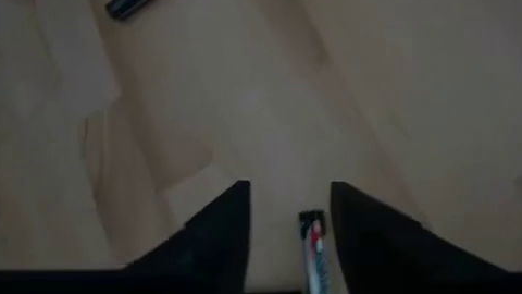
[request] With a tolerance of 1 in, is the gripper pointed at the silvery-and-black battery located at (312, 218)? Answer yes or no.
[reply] no
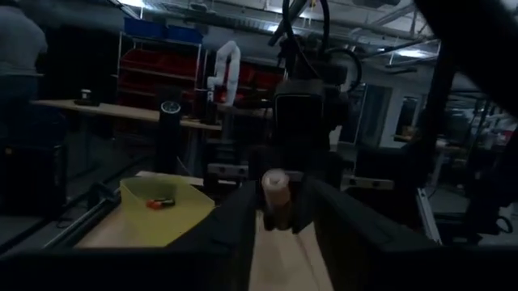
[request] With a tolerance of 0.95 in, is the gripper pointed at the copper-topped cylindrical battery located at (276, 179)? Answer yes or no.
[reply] yes
